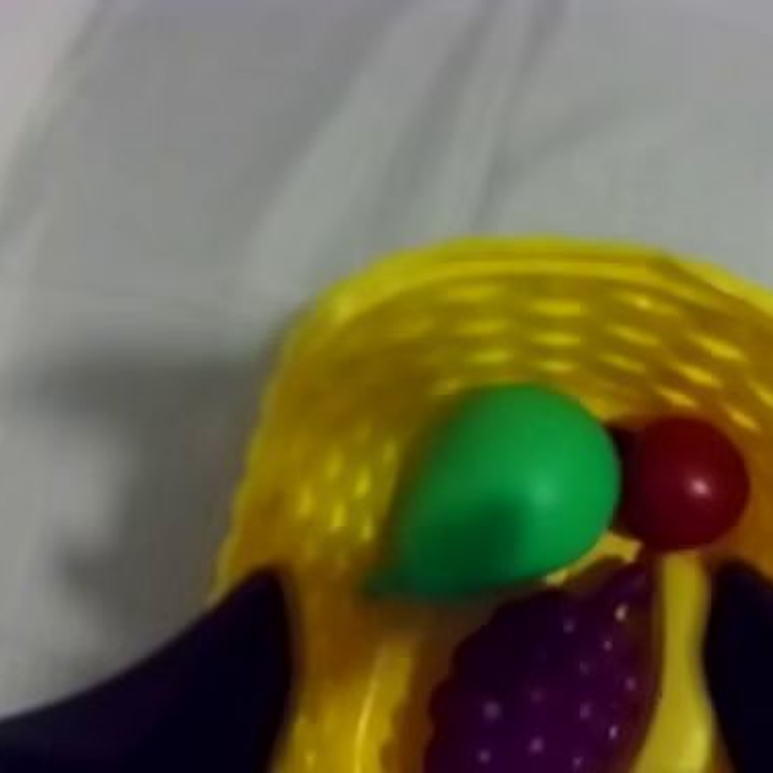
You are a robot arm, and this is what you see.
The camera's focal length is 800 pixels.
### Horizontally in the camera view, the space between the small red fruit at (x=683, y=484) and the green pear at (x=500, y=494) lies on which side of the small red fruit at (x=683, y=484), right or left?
left

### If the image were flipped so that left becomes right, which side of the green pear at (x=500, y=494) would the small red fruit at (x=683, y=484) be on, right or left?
left

